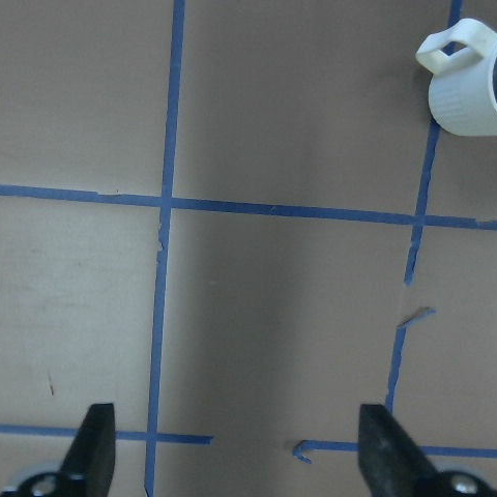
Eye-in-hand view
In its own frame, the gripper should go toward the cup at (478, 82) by 19.5 cm right and 16.0 cm up.
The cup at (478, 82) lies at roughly 35.2 cm from the camera.
